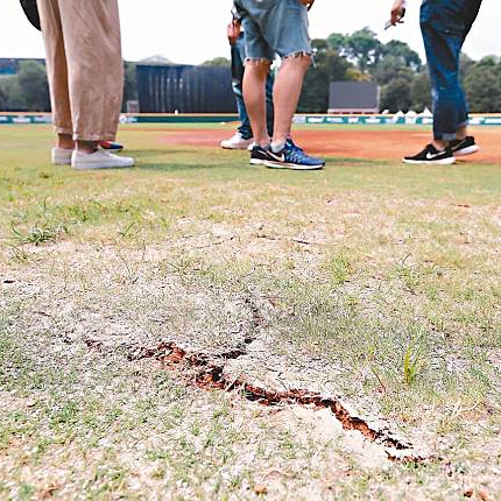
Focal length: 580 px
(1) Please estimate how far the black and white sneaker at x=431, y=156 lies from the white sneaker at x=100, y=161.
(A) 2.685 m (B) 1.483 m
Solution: B
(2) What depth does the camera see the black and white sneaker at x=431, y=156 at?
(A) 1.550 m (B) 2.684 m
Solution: B
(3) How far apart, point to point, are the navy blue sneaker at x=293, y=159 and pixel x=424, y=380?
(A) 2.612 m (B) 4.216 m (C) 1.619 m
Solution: C
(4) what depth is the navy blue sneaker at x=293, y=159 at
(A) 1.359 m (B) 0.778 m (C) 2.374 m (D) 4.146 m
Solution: C
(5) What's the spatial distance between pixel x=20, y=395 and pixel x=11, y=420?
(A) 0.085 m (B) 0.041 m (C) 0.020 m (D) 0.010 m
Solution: B
